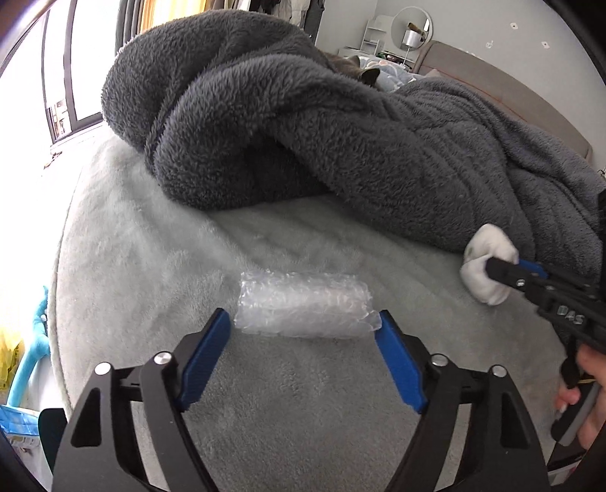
Q: Which is the more faraway one, the sock at (479,282) or the light grey bed cover at (303,424)?
A: The sock.
Q: How much distance separates the camera from the surface at (108,299), in centimetres?
A: 10.3cm.
Q: In this picture, how far from the camera is the surface at (309,74), in centimetres?
A: 10.3cm.
Q: Which is farther from the spot the photo was taken from, the surface at (196,144) or the surface at (299,193)?
A: The surface at (299,193).
Q: How far from the camera would you say the bulky dark grey fleece blanket at (303,133) is, in centimetres?
A: 12.4cm.
Q: the depth at the surface at (275,308), in centimetres?
A: 10.0cm.
Q: How far away does the surface at (164,195) sit from the point where this was shot, in centimetres?
A: 16.7cm.
